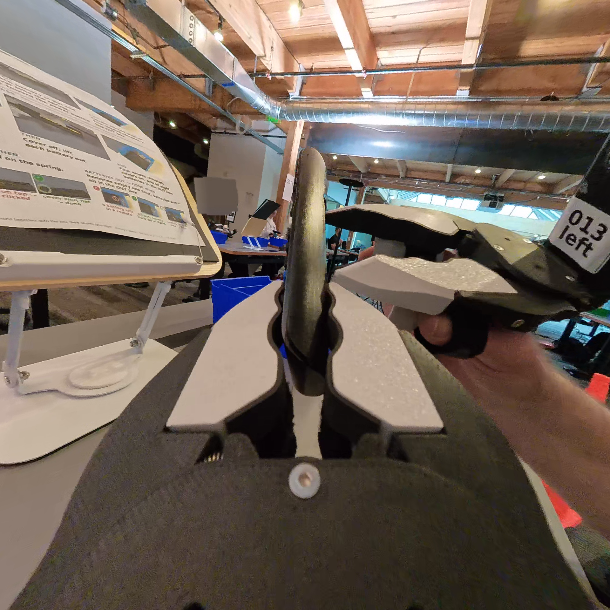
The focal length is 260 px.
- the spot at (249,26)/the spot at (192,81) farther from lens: The spot at (192,81)
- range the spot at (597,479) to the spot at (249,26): 15 ft
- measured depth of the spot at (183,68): 14 ft
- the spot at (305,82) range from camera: 14 ft
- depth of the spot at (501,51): 10 ft
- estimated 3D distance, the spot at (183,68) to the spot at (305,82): 7 ft
